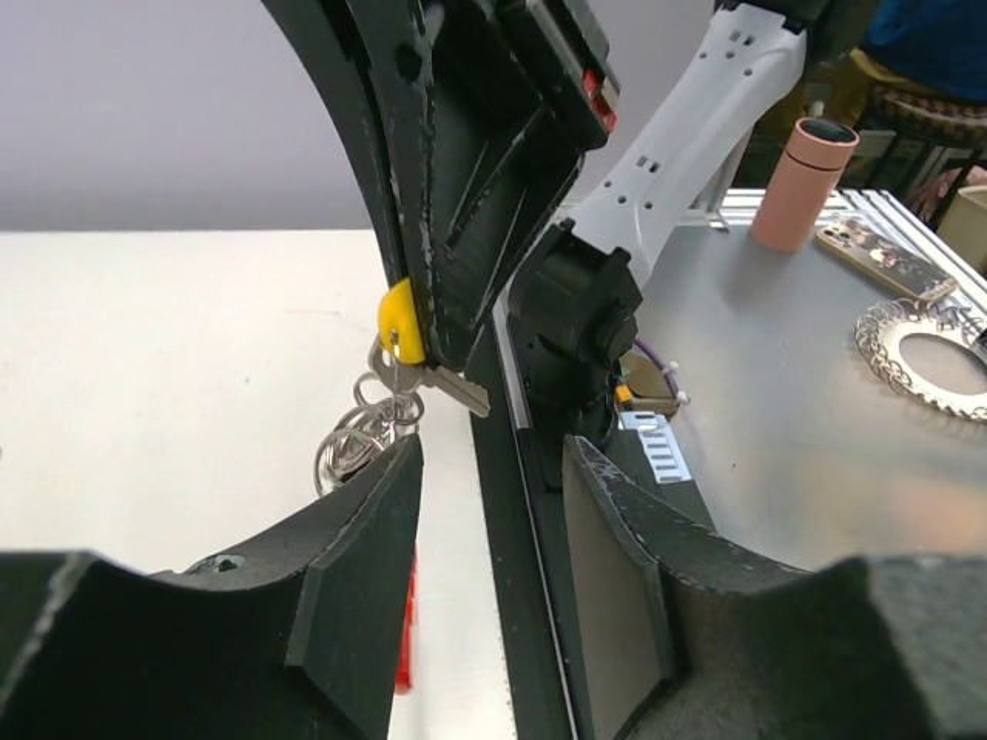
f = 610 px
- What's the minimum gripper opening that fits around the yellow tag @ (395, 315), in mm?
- 10 millimeters
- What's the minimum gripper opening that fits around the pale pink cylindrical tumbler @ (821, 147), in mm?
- 63 millimeters
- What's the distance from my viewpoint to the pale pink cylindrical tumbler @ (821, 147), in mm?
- 623 millimeters
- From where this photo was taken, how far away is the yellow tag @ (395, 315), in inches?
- 6.4 inches
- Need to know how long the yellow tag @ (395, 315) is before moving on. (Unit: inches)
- 0.8 inches
